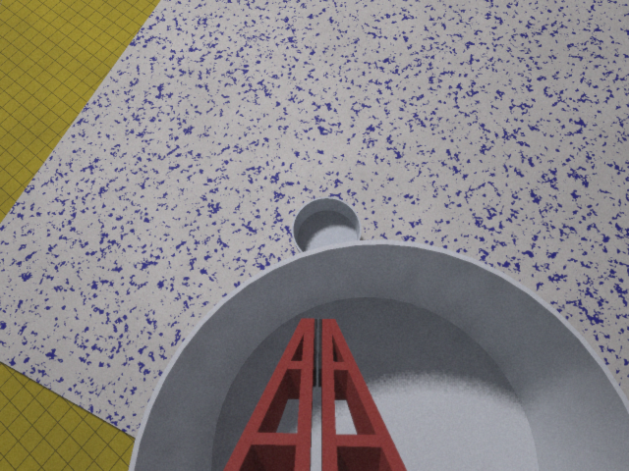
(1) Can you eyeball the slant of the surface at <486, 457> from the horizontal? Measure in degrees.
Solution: about 0 degrees
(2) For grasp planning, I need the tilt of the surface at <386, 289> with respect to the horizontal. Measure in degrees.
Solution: about 78 degrees
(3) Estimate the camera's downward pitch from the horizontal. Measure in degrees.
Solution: about 72 degrees
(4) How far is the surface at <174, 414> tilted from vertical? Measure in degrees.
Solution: about 6 degrees
